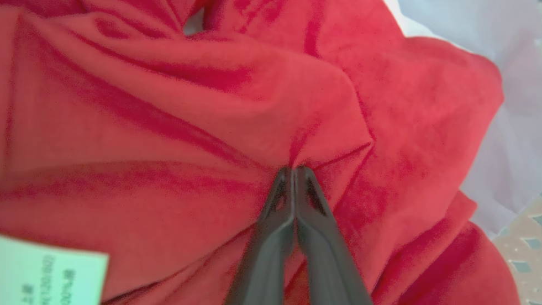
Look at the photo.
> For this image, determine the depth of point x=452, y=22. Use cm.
11.9 cm.
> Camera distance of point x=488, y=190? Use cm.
14.1 cm.
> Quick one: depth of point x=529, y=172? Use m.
0.123 m.
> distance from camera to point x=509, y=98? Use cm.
11.9 cm.
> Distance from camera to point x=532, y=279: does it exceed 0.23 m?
No.
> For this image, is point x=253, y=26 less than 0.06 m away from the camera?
No.
